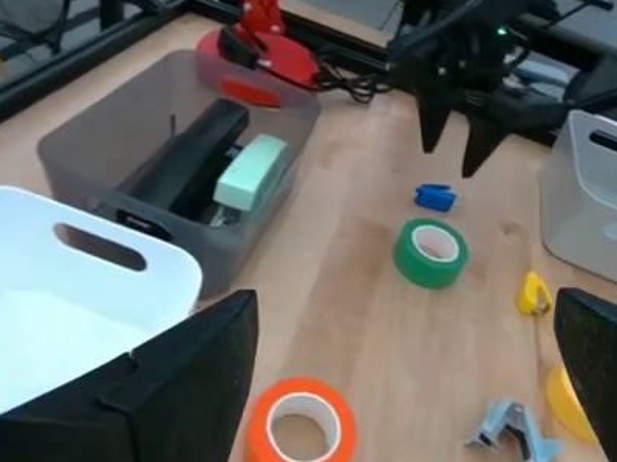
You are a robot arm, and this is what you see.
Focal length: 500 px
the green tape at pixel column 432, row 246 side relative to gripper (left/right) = right
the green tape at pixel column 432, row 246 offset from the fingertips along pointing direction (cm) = 30.4
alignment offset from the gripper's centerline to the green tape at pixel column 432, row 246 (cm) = right 5.3, down 11.6
